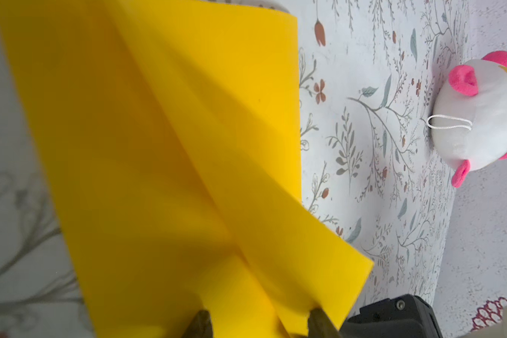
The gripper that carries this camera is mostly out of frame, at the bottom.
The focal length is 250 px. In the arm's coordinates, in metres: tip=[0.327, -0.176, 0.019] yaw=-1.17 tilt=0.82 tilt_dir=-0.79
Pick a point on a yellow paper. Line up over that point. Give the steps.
Yellow paper: at (177, 223)
Where the gripper would land: (241, 311)
Gap right in the picture ~ -0.023 m
Gap up in the picture ~ 0.040 m
Picture right, in the arm's axes = (cos(yaw), sin(yaw)) = (cos(-1.17), sin(-1.17)) = (0.390, -0.921)
Picture up, in the arm's axes = (-sin(yaw), cos(yaw)) = (0.921, 0.390)
Move = gap right * picture right + gap up * picture up = -0.023 * (0.390, -0.921) + 0.040 * (0.921, 0.390) = (0.028, 0.037) m
Target = tip + move = (0.327, -0.176) + (0.028, 0.037) = (0.355, -0.139) m
Length of the move = sqrt(0.028**2 + 0.037**2) = 0.046 m
Lined up before moving (within 0.02 m)? 0.046 >= 0.02, so no
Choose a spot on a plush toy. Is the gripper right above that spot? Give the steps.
Plush toy: at (476, 120)
Where the gripper would land: (241, 311)
Gap right in the picture ~ 0.299 m
Gap up in the picture ~ 0.075 m
Picture right, in the arm's axes = (cos(yaw), sin(yaw)) = (cos(-1.17), sin(-1.17)) = (0.390, -0.921)
Picture up, in the arm's axes = (-sin(yaw), cos(yaw)) = (0.921, 0.390)
Move = gap right * picture right + gap up * picture up = 0.299 * (0.390, -0.921) + 0.075 * (0.921, 0.390) = (0.186, -0.246) m
Target = tip + move = (0.327, -0.176) + (0.186, -0.246) = (0.513, -0.422) m
Length of the move = sqrt(0.186**2 + (-0.246)**2) = 0.308 m
Lined up (within 0.02 m)? 0.308 >= 0.02, so no
